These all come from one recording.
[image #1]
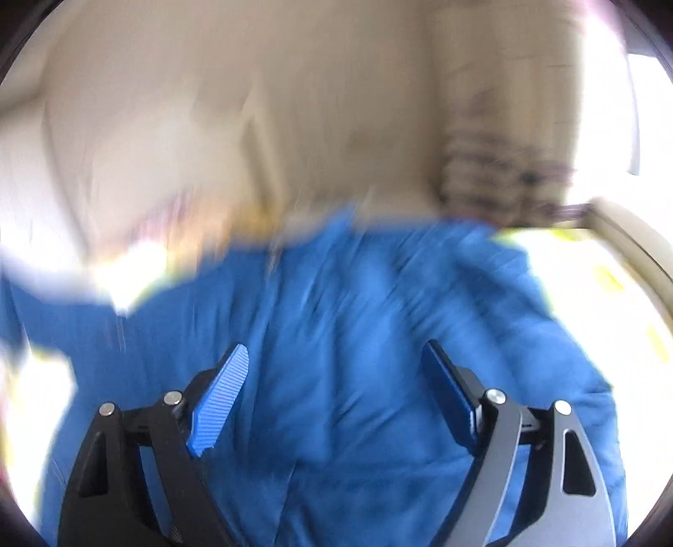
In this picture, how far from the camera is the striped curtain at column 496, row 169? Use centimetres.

56.1 cm

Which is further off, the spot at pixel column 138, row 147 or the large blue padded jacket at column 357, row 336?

the spot at pixel column 138, row 147

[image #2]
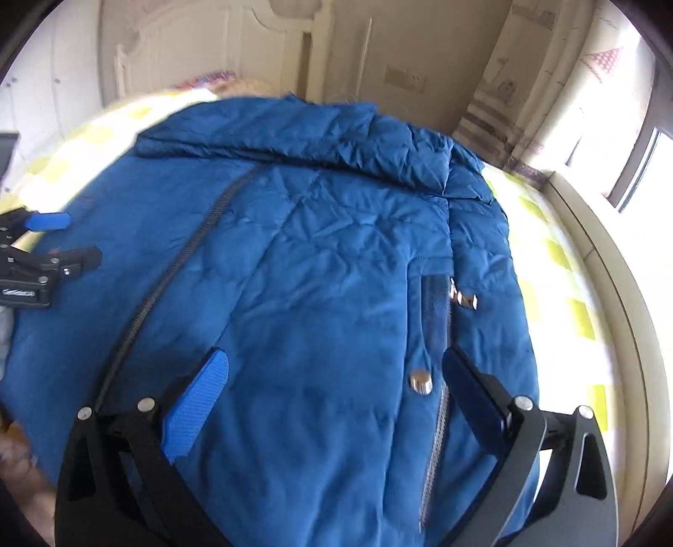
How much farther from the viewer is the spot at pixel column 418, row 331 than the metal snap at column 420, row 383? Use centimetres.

2.2 cm

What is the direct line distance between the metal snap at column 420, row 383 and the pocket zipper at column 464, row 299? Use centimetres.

7.3 cm

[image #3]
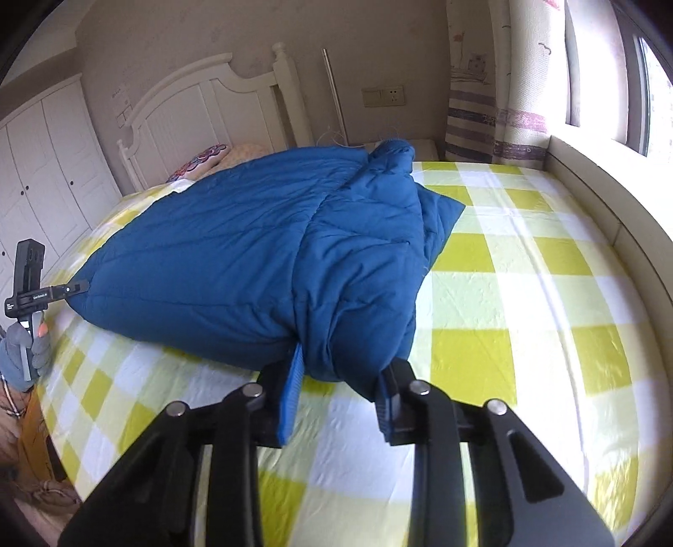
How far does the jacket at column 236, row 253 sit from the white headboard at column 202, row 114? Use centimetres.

142.9 cm

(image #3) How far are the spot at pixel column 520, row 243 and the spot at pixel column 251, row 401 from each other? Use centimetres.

25.1 cm

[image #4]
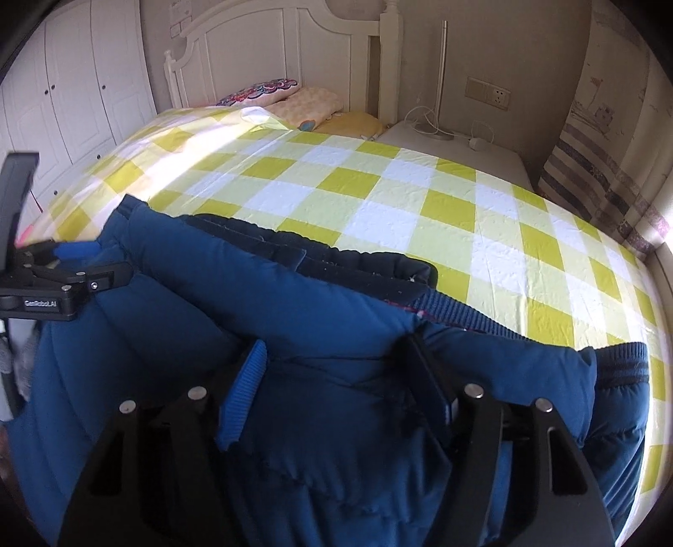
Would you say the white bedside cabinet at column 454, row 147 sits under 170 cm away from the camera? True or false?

true

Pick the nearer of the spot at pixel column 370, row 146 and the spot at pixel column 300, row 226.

the spot at pixel column 300, row 226

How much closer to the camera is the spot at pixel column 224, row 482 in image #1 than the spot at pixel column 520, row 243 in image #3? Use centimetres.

9.7 cm

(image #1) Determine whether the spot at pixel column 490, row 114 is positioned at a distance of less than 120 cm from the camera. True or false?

true

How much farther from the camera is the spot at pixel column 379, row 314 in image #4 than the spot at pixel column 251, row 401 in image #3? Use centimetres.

4.4 cm

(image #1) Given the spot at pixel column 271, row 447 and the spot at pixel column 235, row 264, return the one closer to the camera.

the spot at pixel column 271, row 447

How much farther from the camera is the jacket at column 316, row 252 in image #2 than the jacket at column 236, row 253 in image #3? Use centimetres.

3.7 cm

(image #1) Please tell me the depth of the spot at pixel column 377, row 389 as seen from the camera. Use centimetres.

14.6 cm

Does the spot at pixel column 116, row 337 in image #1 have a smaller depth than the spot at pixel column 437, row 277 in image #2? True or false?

false

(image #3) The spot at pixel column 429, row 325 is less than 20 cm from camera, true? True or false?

true

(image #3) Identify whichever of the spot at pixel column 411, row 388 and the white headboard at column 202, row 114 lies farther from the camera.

the white headboard at column 202, row 114

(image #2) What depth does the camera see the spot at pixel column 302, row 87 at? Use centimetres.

96.3 cm

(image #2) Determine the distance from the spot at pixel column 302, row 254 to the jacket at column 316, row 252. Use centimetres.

1.0 cm

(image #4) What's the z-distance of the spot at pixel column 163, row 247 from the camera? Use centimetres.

15.4 cm

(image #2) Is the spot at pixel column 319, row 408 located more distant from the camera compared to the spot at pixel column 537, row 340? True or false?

false

